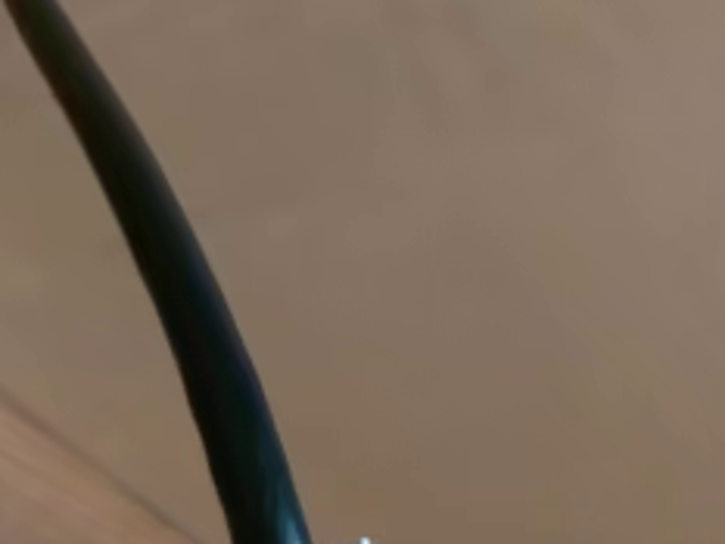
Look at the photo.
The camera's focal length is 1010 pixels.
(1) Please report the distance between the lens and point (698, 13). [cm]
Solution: About 40.0 centimeters.
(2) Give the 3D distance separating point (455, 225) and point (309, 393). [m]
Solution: The distance is about 0.194 meters.
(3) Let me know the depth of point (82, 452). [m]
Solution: 0.773 meters or so.
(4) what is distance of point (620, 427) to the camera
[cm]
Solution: Somewhere near 63.9 centimeters.
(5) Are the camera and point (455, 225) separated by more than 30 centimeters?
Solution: yes
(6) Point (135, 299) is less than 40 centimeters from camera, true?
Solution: no
